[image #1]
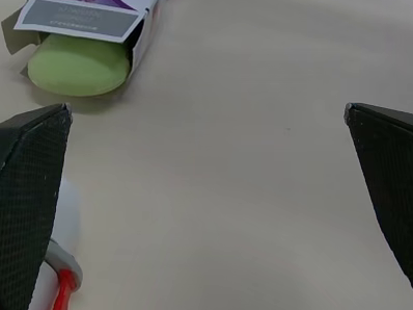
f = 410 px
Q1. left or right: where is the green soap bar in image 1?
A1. left

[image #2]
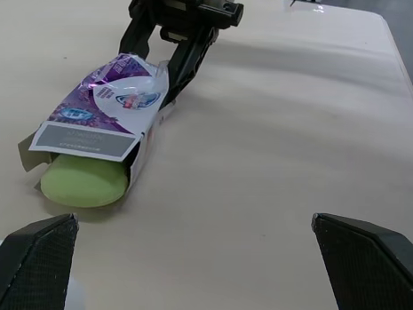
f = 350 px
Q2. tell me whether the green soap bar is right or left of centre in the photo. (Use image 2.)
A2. left

